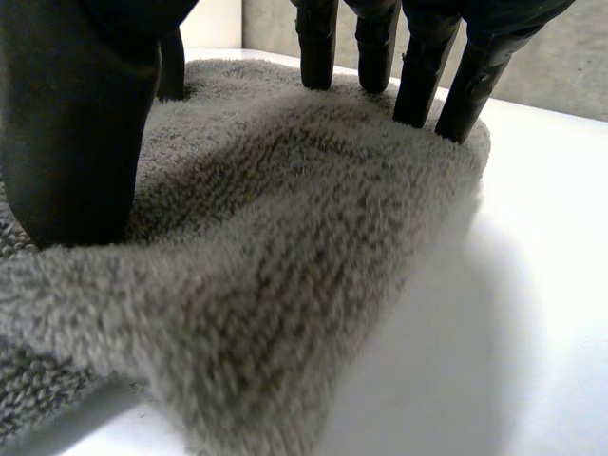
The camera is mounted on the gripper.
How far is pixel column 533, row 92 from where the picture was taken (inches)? 20.8
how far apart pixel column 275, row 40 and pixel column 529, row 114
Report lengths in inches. 21.6
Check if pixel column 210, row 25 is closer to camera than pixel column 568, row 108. no
